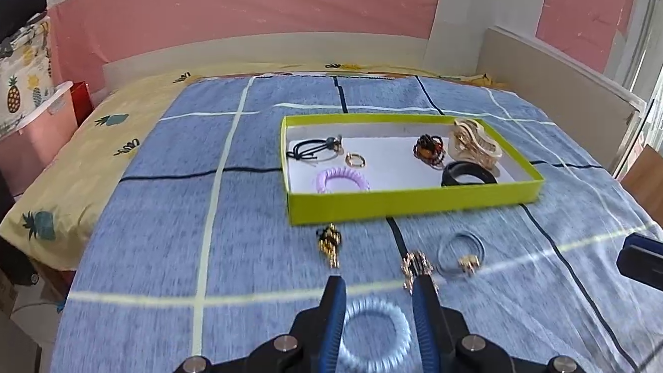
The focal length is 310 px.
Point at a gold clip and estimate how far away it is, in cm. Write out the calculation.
Position in the image: (328, 244)
Opposite edges: (329, 226), (329, 266)
Apparent size = 266 - 226 = 40 px
Real size: about 3.2 cm
Distance = focal length * real size / apparent size = 310 * 3.2 / 40 = 24.8 cm
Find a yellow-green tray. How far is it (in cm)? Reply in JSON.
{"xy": [412, 204], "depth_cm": 27.2}
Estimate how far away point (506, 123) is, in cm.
51.5
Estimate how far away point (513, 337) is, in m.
0.196
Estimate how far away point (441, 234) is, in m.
0.270
